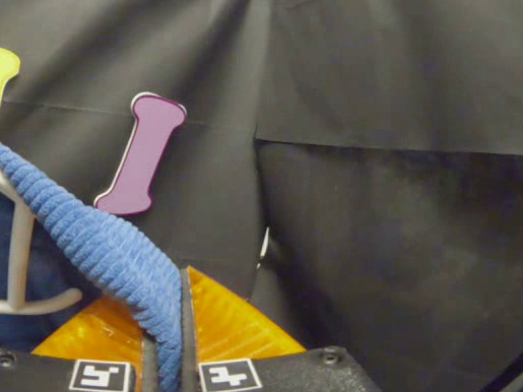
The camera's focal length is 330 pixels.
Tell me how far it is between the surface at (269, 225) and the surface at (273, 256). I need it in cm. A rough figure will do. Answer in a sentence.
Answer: The segment joining the surface at (269, 225) and the surface at (273, 256) has a length of 10 cm.
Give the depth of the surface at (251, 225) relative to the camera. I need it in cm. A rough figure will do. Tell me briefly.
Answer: The surface at (251, 225) sits 79 cm from the camera.
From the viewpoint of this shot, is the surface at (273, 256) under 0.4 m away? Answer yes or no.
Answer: No
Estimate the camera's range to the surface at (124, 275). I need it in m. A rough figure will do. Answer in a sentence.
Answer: In camera coordinates, the surface at (124, 275) has a depth of 0.10 m.
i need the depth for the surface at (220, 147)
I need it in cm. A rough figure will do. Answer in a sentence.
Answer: The range from the camera to the surface at (220, 147) is 71 cm.
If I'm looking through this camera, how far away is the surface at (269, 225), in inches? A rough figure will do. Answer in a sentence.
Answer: The surface at (269, 225) lies at roughly 32 in from the camera.
